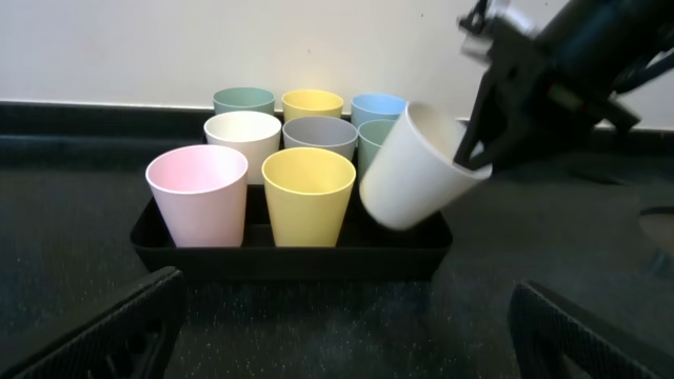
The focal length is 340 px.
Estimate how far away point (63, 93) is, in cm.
46.4
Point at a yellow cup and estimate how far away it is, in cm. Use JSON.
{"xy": [310, 174], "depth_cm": 30.5}
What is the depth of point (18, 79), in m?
0.451
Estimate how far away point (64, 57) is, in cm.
43.9
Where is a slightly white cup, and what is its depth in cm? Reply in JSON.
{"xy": [415, 179], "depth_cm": 23.8}
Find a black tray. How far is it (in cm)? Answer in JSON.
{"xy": [380, 254], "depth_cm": 27.1}
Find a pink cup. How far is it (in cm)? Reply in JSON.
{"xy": [195, 175], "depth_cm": 28.7}
